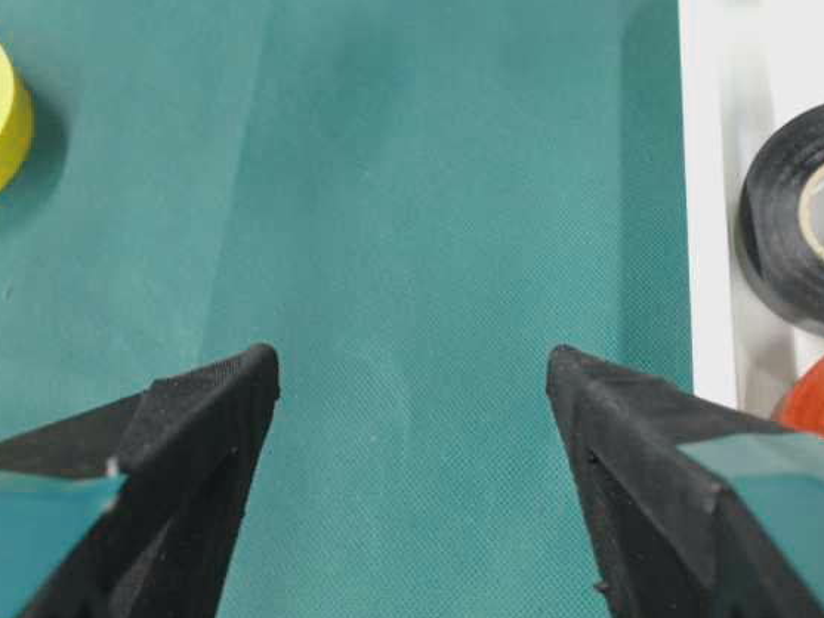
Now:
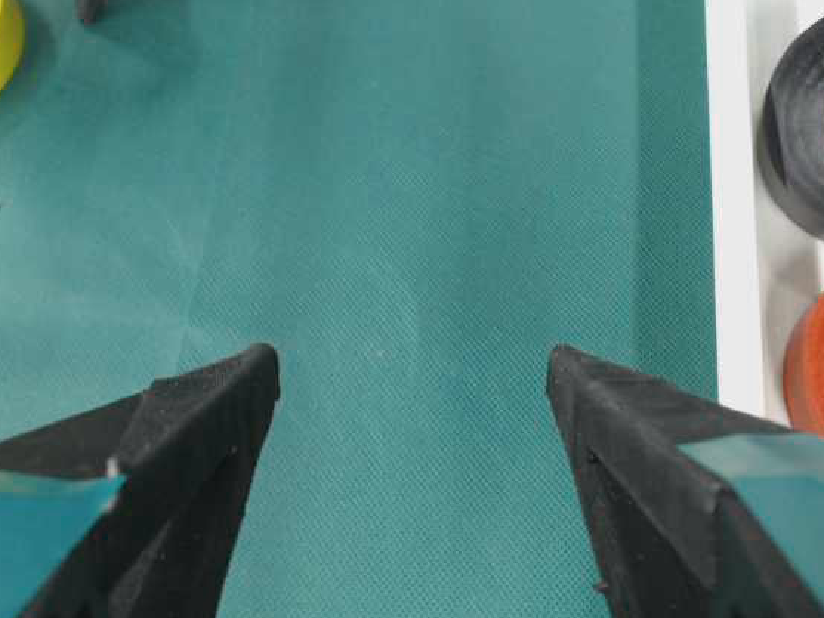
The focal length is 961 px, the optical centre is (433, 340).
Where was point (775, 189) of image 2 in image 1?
[752, 279]
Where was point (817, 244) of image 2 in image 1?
[793, 331]
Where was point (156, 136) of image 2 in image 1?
[159, 224]
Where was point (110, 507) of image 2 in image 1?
on the gripper
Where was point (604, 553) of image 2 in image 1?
on the gripper
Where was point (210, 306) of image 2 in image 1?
hidden
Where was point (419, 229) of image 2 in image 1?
[411, 315]
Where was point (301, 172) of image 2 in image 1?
[297, 259]
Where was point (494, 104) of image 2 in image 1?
[484, 195]
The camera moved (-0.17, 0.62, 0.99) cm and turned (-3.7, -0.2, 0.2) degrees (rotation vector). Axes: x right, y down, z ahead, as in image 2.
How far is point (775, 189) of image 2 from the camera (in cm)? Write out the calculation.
Match in image 1: (752, 279)
Lens distortion: small
With the camera's turn undone = (752, 279) rotated by (3.7, 0.2, -0.2) degrees = (757, 215)
Shift in y = 215 − 189 = 26 px
Pixels from centre = 215 − 340 = -125 px
Depth = (focal length × move down − pixels from centre × move ahead) ÷ shift = (961 × 0.62 − (-125) × 0.99) ÷ 26 = (595.82 − (-123.75)) ÷ 26 = 719.57 ÷ 26 = 27.7 cm
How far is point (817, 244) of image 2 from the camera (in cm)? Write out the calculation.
Match in image 1: (793, 331)
Lens distortion: small
With the camera's turn undone = (793, 331) rotated by (3.7, 0.2, -0.2) degrees = (798, 267)
Shift in y = 267 − 244 = 23 px
Pixels from centre = 267 − 340 = -73 px
Depth = (focal length × move down − pixels from centre × move ahead) ÷ shift = (961 × 0.62 − (-73) × 0.99) ÷ 23 = (595.82 − (-72.27)) ÷ 23 = 668.09 ÷ 23 = 29.0 cm
